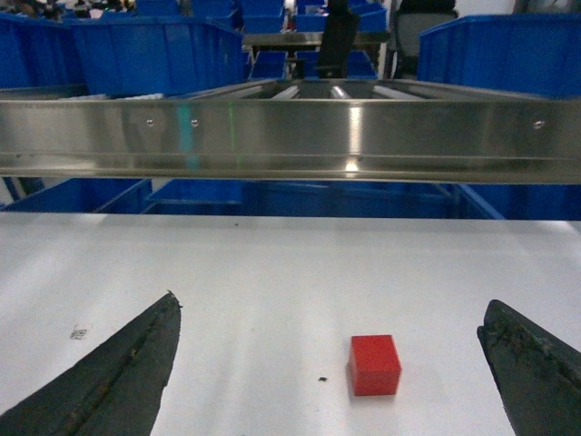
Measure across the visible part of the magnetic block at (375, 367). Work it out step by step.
Physical size ~ 4.8 cm
Opposite edges: (374, 335), (376, 395)
Apparent size = sqrt((376 - 374)**2 + (395 - 335)**2) = 60 px
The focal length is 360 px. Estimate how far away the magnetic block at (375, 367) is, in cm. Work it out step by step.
Depth = focal length * physical size / apparent size = 360 * 4.8 / 60 = 28.8 cm
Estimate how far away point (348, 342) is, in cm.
35.1
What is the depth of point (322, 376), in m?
0.320
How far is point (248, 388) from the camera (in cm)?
31.1
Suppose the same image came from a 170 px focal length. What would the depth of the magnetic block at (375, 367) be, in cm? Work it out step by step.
Depth = focal length * physical size / apparent size = 170 * 4.8 / 60 = 13.6 cm
